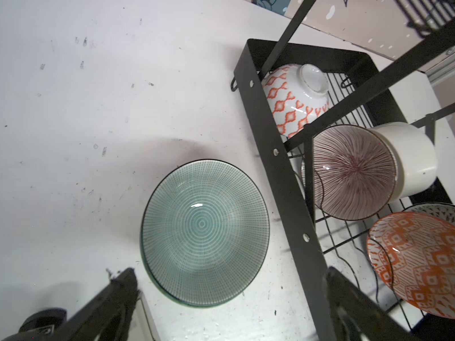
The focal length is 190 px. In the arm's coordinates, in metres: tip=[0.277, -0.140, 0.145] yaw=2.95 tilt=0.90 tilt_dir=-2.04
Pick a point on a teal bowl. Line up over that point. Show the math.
Teal bowl: at (204, 235)
Going straight down, the gripper lands at: (191, 264)
Error right in the picture ≈ 0.013 m
Error up in the picture ≈ 0.026 m
Picture right, in the arm's axes = (cos(yaw), sin(yaw)) = (cos(2.95), sin(2.95)) = (-0.982, 0.190)
Picture up, in the arm's axes = (-sin(yaw), cos(yaw)) = (-0.190, -0.982)
Move = error right × picture right + error up × picture up = 0.013 × (-0.982, 0.190) + 0.026 × (-0.190, -0.982) = (-0.018, -0.023) m
Target = tip + move = (0.277, -0.140) + (-0.018, -0.023) = (0.259, -0.163) m
Length of the move = √((-0.018)² + (-0.023)²) = 0.029 m
Lined up before the move (within 0.02 m)? 0.029 ≥ 0.02, so no
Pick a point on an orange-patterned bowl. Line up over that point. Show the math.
Orange-patterned bowl: at (428, 261)
Going straight down, the gripper lands at: (191, 264)
Error right in the picture ≈ 0.317 m
Error up in the picture ≈ -0.003 m
Picture right, in the arm's axes = (cos(yaw), sin(yaw)) = (cos(2.95), sin(2.95)) = (-0.982, 0.190)
Picture up, in the arm's axes = (-sin(yaw), cos(yaw)) = (-0.190, -0.982)
Move = error right × picture right + error up × picture up = 0.317 × (-0.982, 0.190) + (-0.003) × (-0.190, -0.982) = (-0.311, 0.063) m
Target = tip + move = (0.277, -0.140) + (-0.311, 0.063) = (-0.034, -0.077) m
Length of the move = √((-0.311)² + 0.063²) = 0.317 m
Lined up before the move (within 0.02 m)? 0.317 ≥ 0.02, so no
